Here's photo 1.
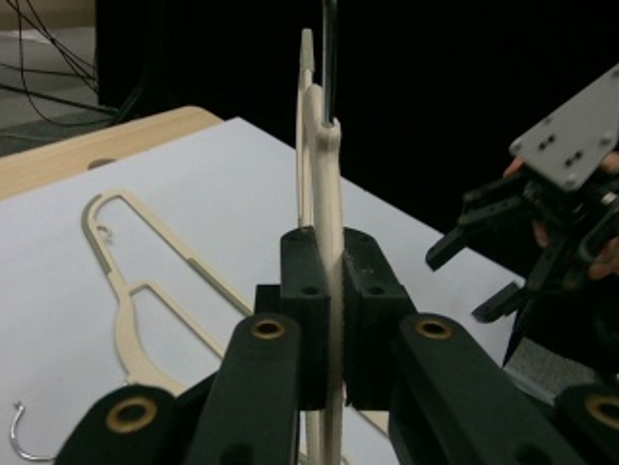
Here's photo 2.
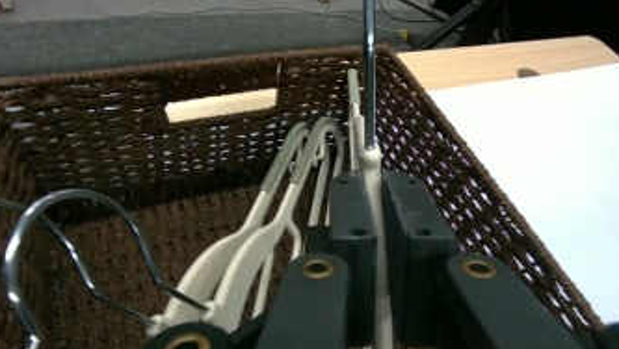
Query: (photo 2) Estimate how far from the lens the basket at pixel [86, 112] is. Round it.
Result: 25 cm
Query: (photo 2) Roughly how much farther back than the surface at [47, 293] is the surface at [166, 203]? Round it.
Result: 7 cm
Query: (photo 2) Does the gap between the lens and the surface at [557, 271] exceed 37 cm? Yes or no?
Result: no
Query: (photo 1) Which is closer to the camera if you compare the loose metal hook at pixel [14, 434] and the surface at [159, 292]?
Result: the loose metal hook at pixel [14, 434]
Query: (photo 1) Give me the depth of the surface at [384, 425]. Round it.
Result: 35 cm
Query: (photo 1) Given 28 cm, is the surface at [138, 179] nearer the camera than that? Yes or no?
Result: no
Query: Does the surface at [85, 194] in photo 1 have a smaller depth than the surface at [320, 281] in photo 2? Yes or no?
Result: no
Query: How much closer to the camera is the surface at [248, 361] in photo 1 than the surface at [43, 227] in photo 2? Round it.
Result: 21 cm
